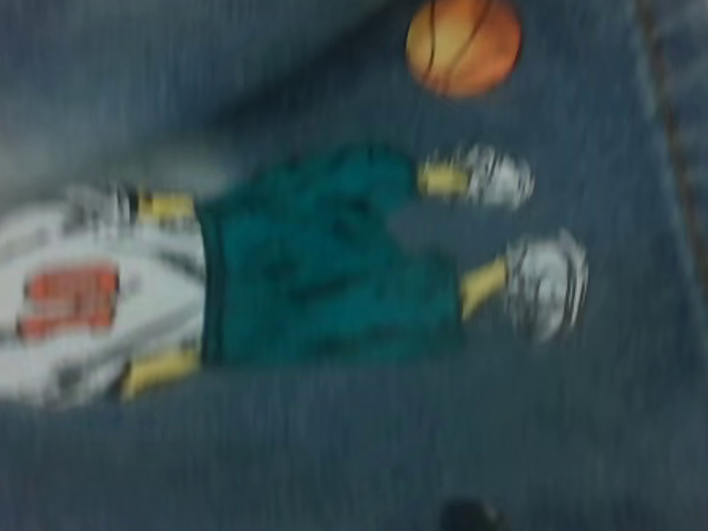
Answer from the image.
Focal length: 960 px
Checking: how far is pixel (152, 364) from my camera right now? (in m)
about 0.227 metres
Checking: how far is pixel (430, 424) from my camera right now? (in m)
about 0.216 metres
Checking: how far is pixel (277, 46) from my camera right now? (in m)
about 0.257 metres
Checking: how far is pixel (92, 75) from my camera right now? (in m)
about 0.259 metres
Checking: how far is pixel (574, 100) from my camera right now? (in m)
about 0.244 metres
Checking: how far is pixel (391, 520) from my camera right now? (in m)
about 0.208 metres
